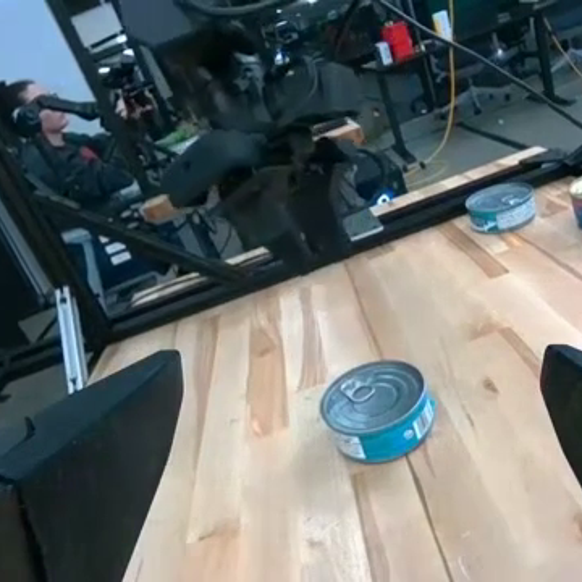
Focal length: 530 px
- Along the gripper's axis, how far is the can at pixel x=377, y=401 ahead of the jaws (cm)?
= 25.6
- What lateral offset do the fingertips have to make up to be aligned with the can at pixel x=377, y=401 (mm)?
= right 29
